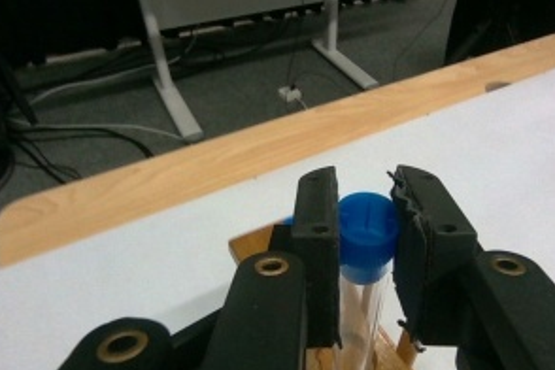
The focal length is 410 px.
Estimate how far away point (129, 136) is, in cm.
142.8
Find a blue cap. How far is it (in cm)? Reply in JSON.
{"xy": [369, 223], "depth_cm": 9.6}
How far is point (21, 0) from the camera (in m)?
1.582
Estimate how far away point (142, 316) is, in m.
0.255
